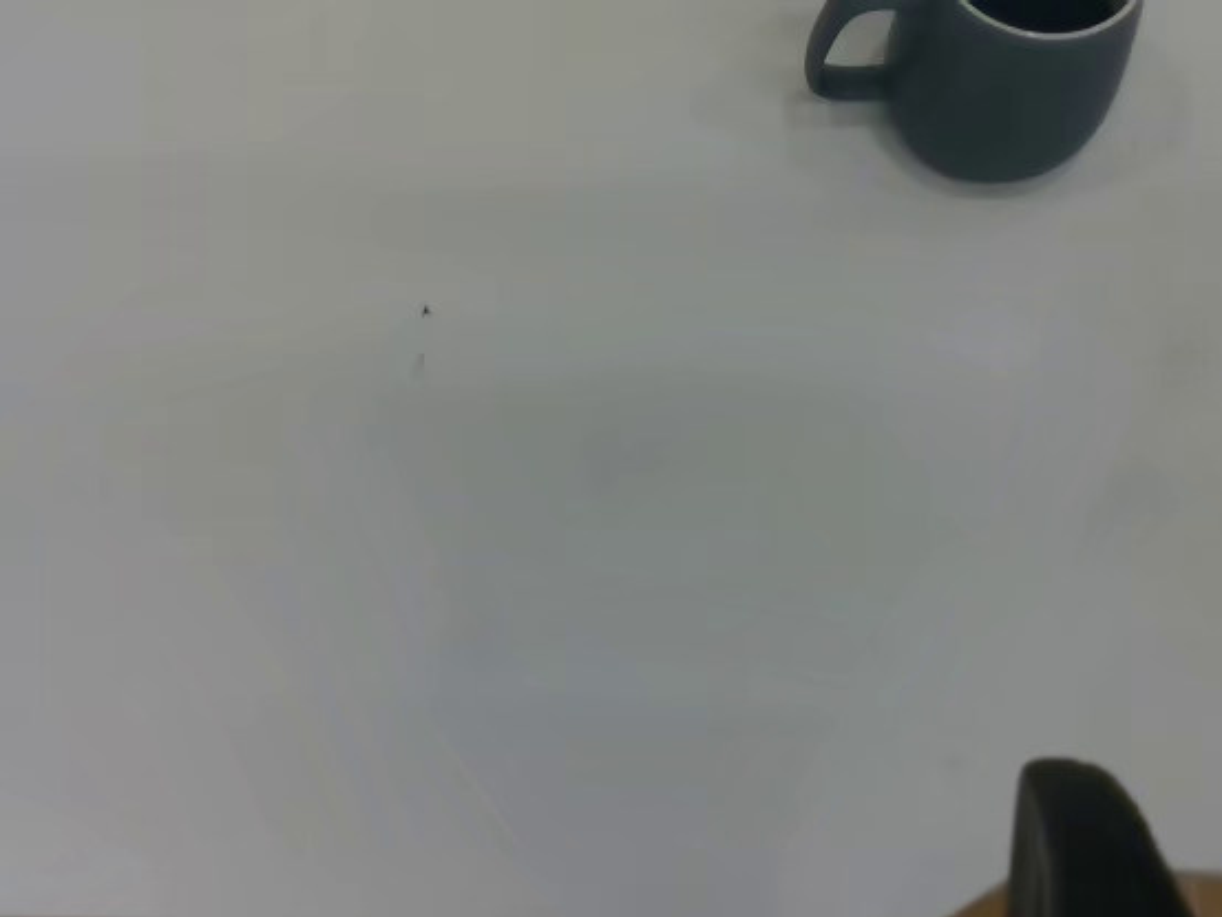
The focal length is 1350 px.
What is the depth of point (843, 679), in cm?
49.0
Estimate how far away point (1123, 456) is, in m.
0.522
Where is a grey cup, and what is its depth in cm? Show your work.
Pixel: (1008, 89)
Edge pixels: (816, 92), (1117, 92)
Size in pixels = 1117 - 816 = 301 px
Physical size ≈ 12.0 cm
Distance = focal length * physical size / size in pixels = 1350 * 12.0 / 301 = 53.8 cm
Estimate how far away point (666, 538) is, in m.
0.505
